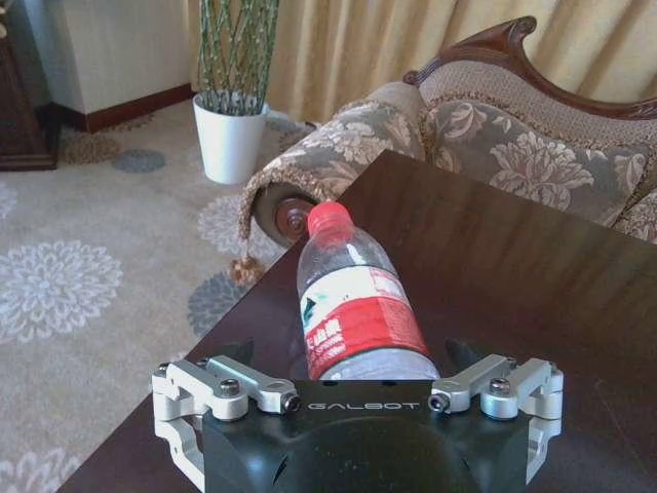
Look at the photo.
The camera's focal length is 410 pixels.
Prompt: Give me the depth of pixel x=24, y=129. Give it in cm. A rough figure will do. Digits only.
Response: 161

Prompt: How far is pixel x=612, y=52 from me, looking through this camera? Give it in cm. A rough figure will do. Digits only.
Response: 170

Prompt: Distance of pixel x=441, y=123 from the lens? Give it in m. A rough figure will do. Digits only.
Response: 1.30

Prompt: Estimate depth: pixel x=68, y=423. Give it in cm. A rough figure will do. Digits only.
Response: 97

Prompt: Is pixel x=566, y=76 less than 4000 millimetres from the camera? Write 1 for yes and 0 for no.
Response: 1

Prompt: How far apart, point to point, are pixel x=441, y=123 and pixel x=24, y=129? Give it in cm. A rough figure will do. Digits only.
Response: 162

